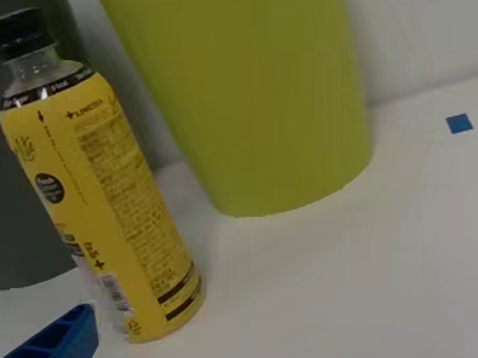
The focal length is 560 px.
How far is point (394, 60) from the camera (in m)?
0.580
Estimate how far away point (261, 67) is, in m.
0.395
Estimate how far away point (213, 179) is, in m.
0.455
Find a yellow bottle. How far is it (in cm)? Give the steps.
Position in the image: (70, 133)
Edge pixels: (9, 14), (168, 332)
Apparent size = sqrt((168 - 9)**2 + (332 - 14)**2) = 356 px
True size ~ 20.4 cm
Distance = focal length * true size / apparent size = 560 * 20.4 / 356 = 32.1 cm
